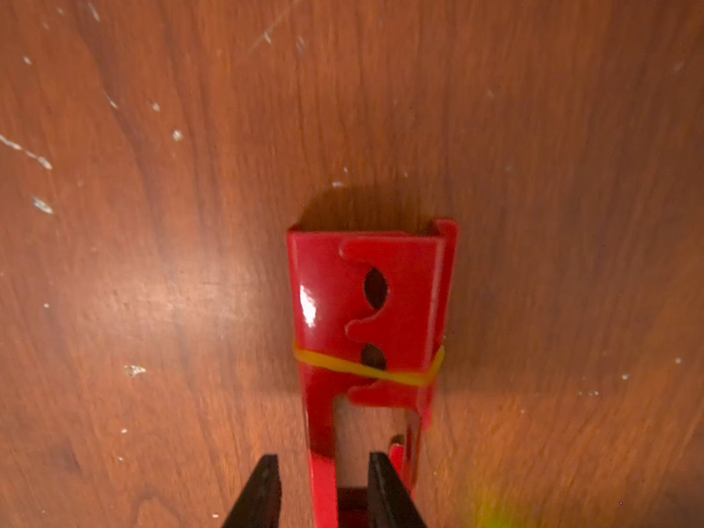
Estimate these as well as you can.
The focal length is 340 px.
up/down move to align with the red pruning pliers at (369, 300) (tool frame): 46 mm up
the red pruning pliers at (369, 300) lateral displacement from the jaws: 9 mm to the right
the red pruning pliers at (369, 300) forward distance from tips along the gripper's axis: 13 mm
